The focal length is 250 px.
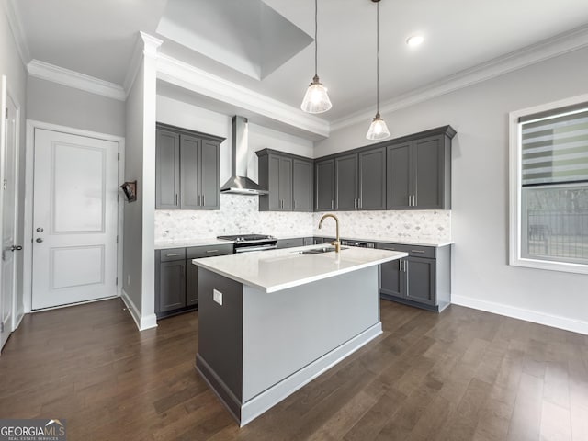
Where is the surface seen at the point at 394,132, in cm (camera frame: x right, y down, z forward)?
(170, -149, 429)

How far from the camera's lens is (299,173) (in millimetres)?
5094

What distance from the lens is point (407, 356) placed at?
2254 millimetres

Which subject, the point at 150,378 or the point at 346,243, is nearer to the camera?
the point at 150,378

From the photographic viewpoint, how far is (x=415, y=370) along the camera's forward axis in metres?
2.05

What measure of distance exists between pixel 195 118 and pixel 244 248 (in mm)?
2203

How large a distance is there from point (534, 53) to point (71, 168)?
19.6 ft

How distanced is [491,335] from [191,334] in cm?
316

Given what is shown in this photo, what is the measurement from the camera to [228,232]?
4.35 m

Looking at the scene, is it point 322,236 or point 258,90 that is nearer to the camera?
point 258,90

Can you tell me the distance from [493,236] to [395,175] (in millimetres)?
1523

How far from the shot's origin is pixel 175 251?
3131 millimetres

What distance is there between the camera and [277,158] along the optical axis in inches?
186

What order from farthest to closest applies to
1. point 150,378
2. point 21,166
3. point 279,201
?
point 279,201 > point 21,166 > point 150,378

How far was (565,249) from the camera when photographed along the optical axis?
9.49 feet

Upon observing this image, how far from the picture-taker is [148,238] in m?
2.82

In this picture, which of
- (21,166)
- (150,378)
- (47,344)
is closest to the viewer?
(150,378)

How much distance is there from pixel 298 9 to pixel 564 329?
4.36 meters

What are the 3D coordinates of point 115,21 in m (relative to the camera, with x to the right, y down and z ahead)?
(-1.78, -1.98, 2.53)

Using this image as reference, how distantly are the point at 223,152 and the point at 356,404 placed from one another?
12.8ft

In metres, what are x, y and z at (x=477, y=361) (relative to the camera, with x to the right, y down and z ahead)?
(1.58, 1.22, 2.18)

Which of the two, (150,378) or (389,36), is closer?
(150,378)

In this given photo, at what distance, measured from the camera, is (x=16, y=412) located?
1.59 m
